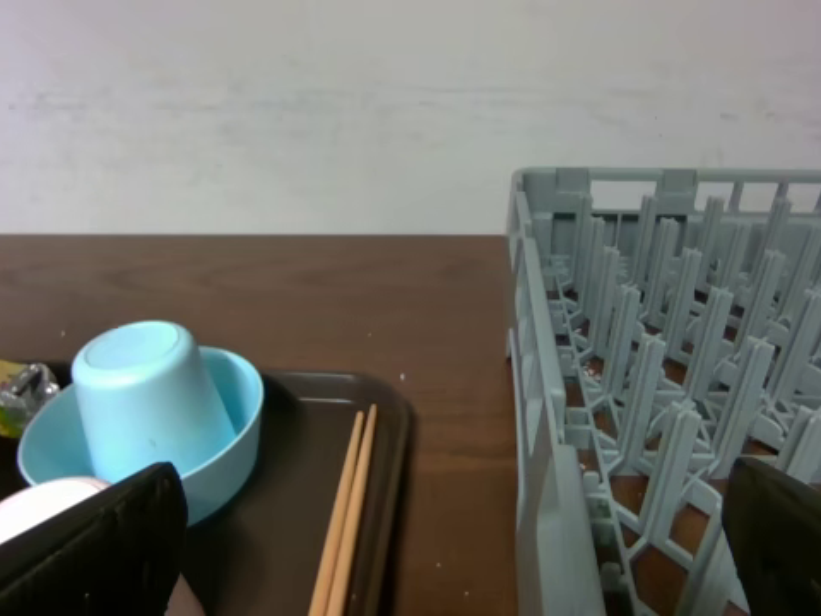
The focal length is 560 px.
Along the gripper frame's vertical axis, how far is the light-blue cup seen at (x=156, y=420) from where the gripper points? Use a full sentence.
In the gripper's frame, the vertical correction needed to align with the light-blue cup seen at (x=156, y=420) is 9.0 centimetres down.

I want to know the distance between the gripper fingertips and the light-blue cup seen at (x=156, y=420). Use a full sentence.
From the fingertips, the distance to the light-blue cup seen at (x=156, y=420) comes to 22.1 centimetres.

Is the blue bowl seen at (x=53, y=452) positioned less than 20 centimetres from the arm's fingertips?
Nope

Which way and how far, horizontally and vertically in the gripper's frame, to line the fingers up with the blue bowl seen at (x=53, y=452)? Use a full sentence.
The alignment correction needed for the blue bowl seen at (x=53, y=452) in gripper coordinates is 20.1 centimetres left and 11.6 centimetres down.

